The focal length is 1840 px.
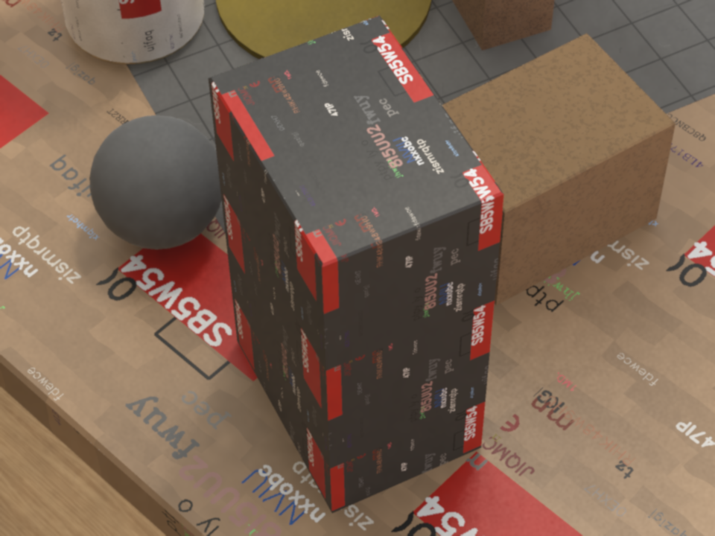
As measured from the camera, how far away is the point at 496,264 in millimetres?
632

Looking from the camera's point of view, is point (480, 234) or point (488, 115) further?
point (488, 115)

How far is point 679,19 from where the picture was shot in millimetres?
871

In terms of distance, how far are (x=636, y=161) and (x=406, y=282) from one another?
17.6 centimetres

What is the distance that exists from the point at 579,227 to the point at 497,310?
0.049 m

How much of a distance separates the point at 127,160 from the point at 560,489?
220 millimetres

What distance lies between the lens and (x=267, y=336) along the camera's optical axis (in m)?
0.703

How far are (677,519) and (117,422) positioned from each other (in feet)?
0.741

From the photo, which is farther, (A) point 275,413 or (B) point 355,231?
(A) point 275,413

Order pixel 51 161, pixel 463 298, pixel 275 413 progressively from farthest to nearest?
pixel 51 161 > pixel 275 413 > pixel 463 298

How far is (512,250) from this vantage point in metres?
0.747

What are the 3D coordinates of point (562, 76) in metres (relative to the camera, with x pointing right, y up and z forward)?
(0.085, 0.080, 0.763)

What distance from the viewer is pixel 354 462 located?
69.2 centimetres

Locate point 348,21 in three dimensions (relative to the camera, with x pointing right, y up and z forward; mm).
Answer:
(-4, 116, 866)

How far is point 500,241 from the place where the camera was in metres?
0.738

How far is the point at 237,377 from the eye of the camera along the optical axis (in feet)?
2.473

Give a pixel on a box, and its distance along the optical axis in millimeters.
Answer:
(358,257), 590 millimeters

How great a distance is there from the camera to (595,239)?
2.562 feet
